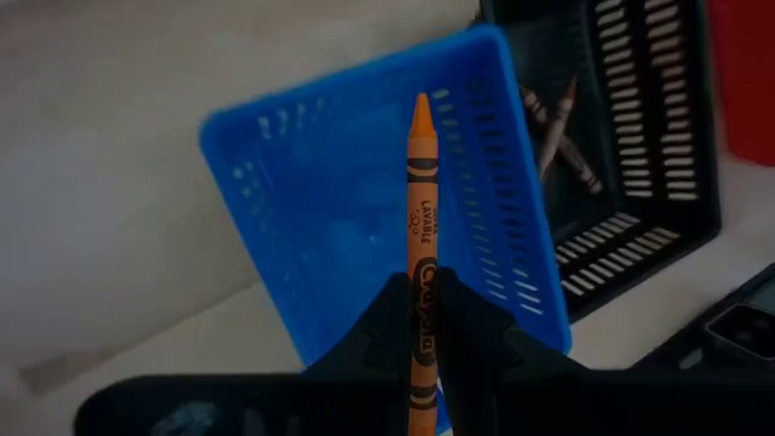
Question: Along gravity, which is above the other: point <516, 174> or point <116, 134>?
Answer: point <516, 174>

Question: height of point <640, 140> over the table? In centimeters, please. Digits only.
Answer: 3.1

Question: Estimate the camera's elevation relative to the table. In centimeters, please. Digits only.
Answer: 19.4

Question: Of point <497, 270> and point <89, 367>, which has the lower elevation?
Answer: point <89, 367>

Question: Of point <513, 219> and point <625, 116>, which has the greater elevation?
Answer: point <513, 219>

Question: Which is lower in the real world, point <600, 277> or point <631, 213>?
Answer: point <631, 213>

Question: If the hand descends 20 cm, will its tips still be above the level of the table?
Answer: no

